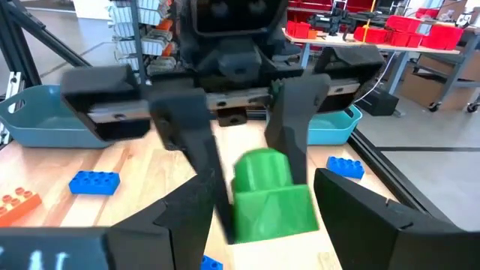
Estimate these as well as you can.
From the camera's view, would pushing the orange brick located at (20, 202) on its left side make it slide toward the green block located at (274, 212)?
yes
Which way does the green block located at (274, 212) slide in the picture if it's pulled away from the orange brick located at (20, 202), left or right?
right
